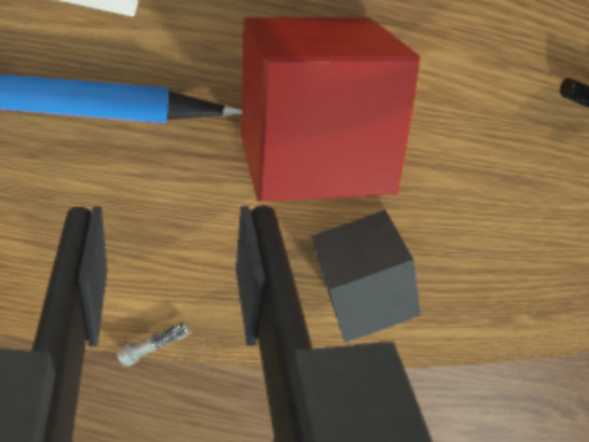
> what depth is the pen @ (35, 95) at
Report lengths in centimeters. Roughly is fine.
About 14 cm.
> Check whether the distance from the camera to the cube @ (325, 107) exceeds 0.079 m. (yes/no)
Yes.
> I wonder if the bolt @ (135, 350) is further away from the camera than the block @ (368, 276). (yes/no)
Yes.
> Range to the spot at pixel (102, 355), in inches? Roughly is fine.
The depth is 9 in.
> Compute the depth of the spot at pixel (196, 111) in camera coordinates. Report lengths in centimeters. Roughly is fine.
About 16 cm.
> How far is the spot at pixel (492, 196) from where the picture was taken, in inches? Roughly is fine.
Roughly 8 in from the viewpoint.
